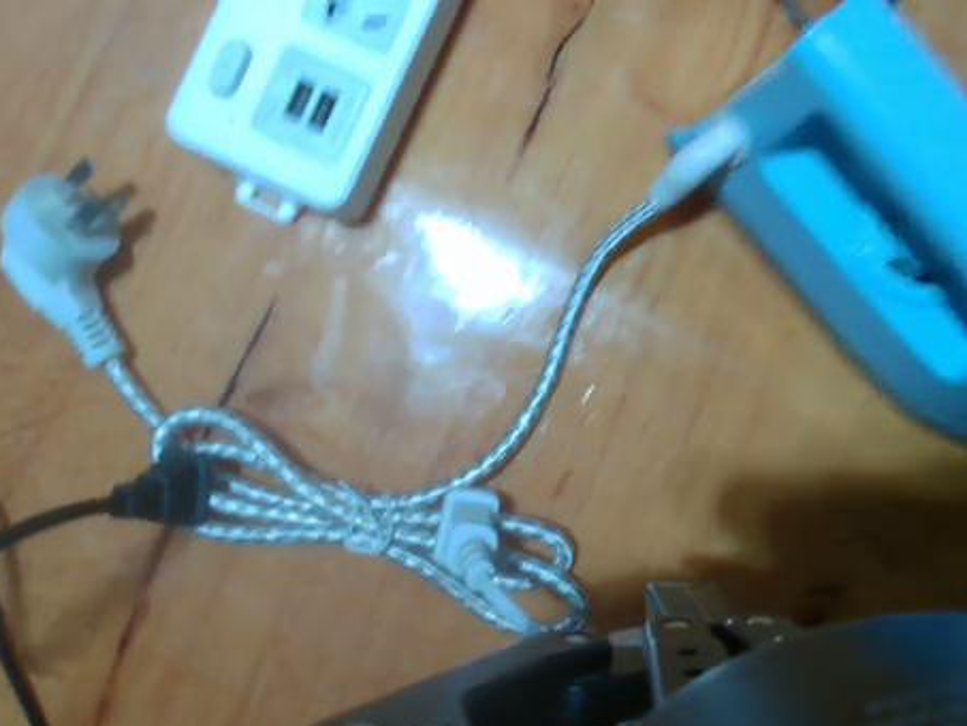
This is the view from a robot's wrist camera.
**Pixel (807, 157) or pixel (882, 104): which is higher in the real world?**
pixel (882, 104)

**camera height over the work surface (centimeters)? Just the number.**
35.8

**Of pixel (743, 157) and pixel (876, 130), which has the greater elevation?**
pixel (876, 130)

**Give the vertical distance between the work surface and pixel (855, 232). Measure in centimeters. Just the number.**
4.7

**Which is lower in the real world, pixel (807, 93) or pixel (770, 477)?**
pixel (770, 477)

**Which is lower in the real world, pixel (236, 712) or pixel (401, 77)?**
pixel (236, 712)

